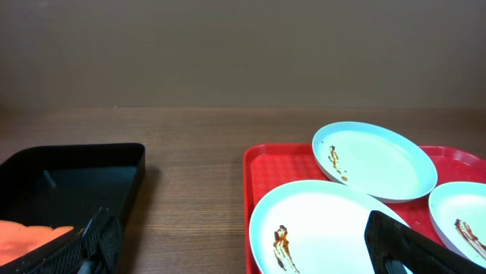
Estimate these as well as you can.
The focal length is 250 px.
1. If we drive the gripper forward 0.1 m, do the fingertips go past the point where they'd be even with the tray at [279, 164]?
no
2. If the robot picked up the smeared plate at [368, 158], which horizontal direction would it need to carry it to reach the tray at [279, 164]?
left
